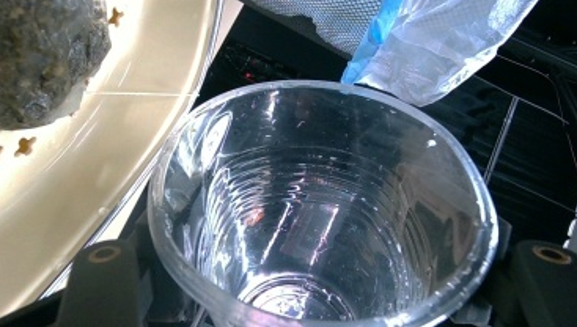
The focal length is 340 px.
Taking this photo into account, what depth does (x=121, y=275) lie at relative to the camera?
62 millimetres

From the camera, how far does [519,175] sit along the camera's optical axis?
154.5cm

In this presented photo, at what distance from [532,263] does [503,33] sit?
21.7cm

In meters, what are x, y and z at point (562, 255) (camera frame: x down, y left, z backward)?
(0.019, -0.055, -0.071)

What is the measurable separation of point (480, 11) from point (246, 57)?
193.9cm

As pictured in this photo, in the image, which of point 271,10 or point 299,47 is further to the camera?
point 299,47

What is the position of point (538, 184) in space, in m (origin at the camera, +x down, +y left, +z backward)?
(0.094, -1.093, -1.537)

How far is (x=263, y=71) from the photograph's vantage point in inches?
81.95

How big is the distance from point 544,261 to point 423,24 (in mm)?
211

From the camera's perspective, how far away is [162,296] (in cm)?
7.6

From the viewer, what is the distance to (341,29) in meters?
0.30

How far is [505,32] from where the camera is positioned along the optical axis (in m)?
0.23

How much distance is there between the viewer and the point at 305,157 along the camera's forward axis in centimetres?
14.9

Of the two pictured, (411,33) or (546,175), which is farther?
(546,175)

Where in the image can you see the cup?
(318,227)

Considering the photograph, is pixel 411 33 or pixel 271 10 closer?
pixel 411 33

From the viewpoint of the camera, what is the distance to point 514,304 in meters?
0.07
